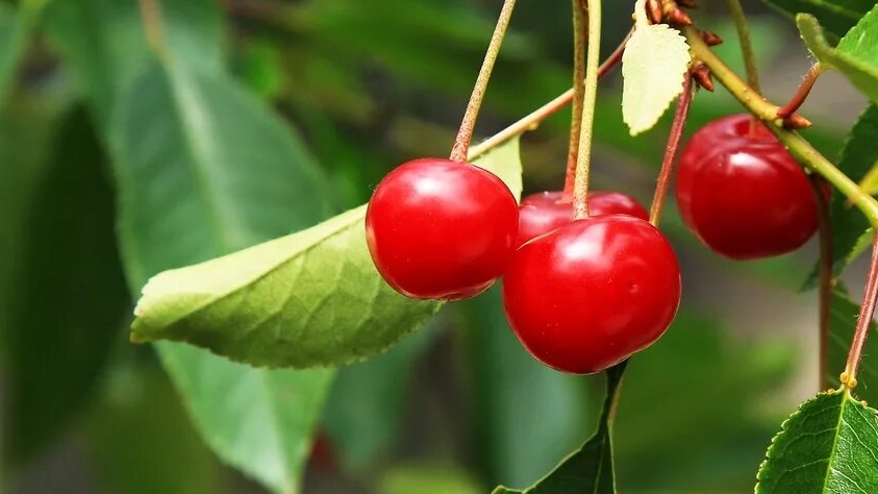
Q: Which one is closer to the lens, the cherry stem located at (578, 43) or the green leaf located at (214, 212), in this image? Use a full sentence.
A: Measured from the camera, the closer of the cherry stem located at (578, 43) and the green leaf located at (214, 212) is the cherry stem.
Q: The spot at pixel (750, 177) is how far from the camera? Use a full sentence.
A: The spot at pixel (750, 177) sits 20.9 cm from the camera.
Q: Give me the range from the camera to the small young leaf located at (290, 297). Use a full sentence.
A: The distance from the camera to the small young leaf located at (290, 297) is 20.7 cm.
